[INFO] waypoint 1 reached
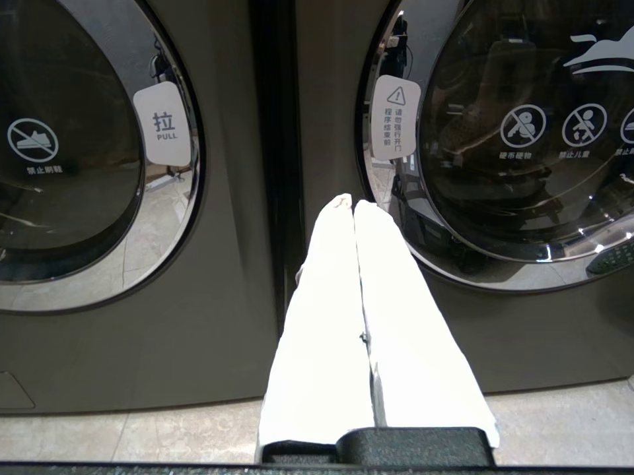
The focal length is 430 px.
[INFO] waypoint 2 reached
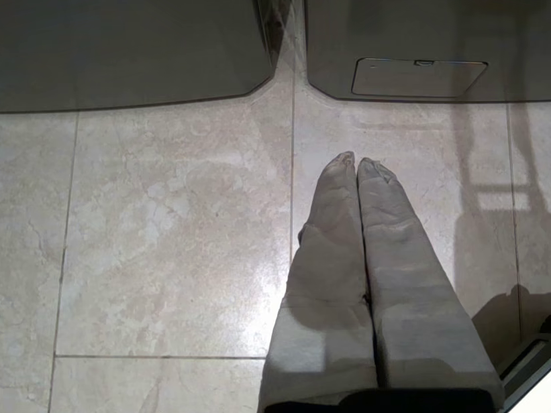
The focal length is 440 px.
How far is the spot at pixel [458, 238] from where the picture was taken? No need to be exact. The camera is 0.63 meters from the spot at pixel [458, 238].
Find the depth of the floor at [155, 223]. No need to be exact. The camera is 0.67 meters from the floor at [155, 223].
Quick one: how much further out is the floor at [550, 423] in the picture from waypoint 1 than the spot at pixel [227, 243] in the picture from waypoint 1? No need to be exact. It's 0.19 meters farther away.
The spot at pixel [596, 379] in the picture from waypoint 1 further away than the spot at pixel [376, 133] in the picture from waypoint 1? yep
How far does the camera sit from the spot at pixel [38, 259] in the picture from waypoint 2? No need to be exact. About 0.68 meters from the camera.
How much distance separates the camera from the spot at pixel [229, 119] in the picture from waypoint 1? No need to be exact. The depth is 0.52 meters.
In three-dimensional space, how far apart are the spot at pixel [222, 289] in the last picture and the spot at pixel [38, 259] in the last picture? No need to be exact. Around 0.28 meters.
